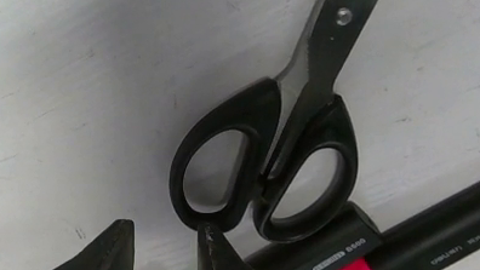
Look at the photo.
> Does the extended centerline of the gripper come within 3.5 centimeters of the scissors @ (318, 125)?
No.
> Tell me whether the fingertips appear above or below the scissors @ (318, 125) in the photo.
Below.
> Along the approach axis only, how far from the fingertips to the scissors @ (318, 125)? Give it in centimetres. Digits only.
2.6
